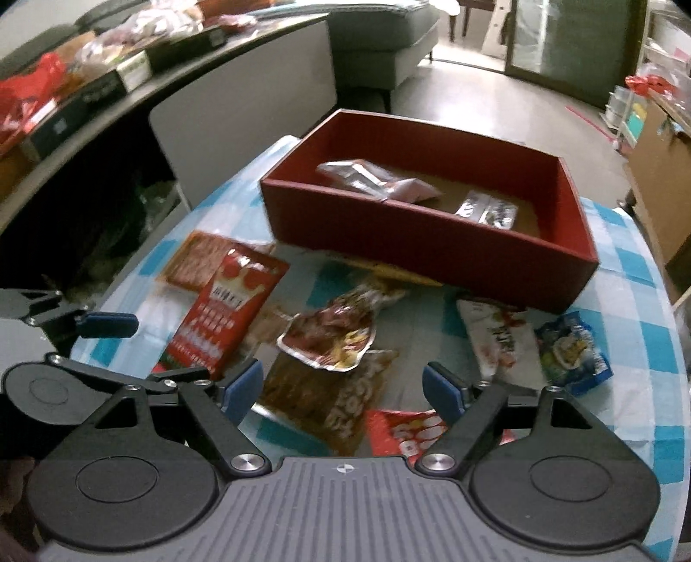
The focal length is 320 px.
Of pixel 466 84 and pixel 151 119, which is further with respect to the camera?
pixel 466 84

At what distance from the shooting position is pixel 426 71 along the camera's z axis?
1286mm

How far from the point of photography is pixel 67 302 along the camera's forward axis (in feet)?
1.181

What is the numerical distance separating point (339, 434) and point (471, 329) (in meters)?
0.118

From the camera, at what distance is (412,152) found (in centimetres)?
35.2

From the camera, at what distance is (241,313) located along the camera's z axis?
232 mm

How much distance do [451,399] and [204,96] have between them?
542mm

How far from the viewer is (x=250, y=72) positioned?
0.483m

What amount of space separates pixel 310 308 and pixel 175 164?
0.359m

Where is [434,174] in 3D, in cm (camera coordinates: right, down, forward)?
(10.8, -14.3, 36.0)

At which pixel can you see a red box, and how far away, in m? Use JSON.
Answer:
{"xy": [432, 242], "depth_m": 0.232}

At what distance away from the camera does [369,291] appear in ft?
0.762

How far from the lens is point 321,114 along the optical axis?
77.3 centimetres

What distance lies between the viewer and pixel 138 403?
0.228ft

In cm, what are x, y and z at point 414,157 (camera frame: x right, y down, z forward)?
(8.4, -16.1, 35.5)

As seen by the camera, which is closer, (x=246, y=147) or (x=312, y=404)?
(x=312, y=404)

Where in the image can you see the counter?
(639,346)

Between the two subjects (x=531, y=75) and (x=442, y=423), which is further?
(x=531, y=75)

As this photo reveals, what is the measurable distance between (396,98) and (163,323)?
118.5 cm
